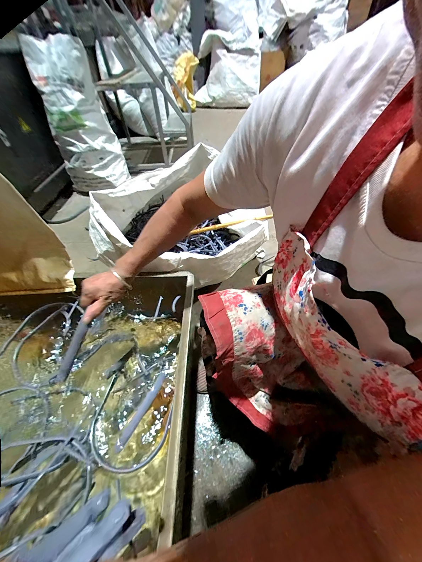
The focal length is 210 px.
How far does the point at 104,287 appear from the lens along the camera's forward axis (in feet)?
1.317

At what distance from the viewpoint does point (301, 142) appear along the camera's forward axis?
0.178 meters

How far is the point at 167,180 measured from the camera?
638 millimetres

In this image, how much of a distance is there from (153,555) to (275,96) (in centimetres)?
40.8

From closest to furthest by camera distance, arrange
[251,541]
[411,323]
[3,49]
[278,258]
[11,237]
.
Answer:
[411,323] → [251,541] → [278,258] → [11,237] → [3,49]

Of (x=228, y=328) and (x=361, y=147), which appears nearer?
(x=361, y=147)

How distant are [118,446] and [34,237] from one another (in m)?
0.634

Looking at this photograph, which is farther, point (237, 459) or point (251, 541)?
point (237, 459)

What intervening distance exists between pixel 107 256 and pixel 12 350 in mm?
366

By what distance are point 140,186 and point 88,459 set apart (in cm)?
75.3

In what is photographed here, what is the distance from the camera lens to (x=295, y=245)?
0.777 ft

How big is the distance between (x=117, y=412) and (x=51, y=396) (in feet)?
0.587

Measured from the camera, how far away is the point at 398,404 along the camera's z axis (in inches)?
6.38

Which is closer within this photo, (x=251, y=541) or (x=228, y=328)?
(x=251, y=541)

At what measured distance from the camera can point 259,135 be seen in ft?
0.675

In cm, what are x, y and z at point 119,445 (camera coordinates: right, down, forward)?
(-19.3, 34.7, 43.3)

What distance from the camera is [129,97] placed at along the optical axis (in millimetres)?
2108

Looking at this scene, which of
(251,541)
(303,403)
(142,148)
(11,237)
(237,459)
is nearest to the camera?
(251,541)

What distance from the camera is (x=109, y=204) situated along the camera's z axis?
2.076ft

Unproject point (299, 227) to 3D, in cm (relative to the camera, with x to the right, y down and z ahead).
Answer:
(9.4, -5.7, 21.9)

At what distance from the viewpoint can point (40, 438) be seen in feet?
1.428

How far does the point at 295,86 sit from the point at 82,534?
45.1cm

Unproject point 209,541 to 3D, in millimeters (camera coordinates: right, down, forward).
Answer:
(-1, 218, 172)
